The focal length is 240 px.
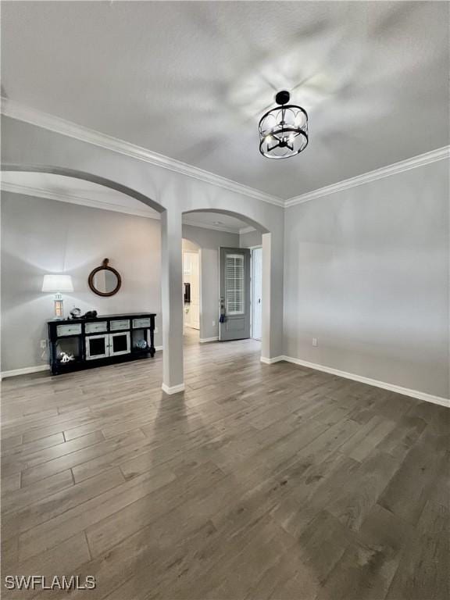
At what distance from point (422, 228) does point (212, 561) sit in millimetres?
3640

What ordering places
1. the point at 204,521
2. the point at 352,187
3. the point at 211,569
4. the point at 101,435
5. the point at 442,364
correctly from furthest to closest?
1. the point at 352,187
2. the point at 442,364
3. the point at 101,435
4. the point at 204,521
5. the point at 211,569

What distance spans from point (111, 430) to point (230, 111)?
10.2 feet

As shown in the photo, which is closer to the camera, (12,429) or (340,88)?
(340,88)

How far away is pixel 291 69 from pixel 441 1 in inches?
31.4

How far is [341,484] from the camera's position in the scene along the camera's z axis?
168 cm

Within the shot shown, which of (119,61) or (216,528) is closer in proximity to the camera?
(216,528)

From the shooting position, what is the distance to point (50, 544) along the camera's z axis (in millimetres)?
1282

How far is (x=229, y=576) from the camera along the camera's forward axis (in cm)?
114

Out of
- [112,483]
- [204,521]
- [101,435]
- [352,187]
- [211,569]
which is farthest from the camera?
[352,187]

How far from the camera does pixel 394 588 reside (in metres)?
1.10

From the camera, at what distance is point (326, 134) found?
2.38 metres

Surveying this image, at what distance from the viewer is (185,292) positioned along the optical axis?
8859 millimetres

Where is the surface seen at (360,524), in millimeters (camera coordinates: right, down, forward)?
(792, 1313, 1401)

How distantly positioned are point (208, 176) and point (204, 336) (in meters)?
3.77

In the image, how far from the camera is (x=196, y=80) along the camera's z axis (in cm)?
176

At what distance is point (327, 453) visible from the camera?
1992 millimetres

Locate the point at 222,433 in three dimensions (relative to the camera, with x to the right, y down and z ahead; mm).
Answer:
(-25, 1245, 2229)

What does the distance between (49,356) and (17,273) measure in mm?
1389

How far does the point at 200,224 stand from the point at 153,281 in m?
1.78

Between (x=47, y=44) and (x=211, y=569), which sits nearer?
(x=211, y=569)

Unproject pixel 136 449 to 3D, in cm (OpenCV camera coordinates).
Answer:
(-75, 127, 203)

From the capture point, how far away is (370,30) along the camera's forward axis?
142cm
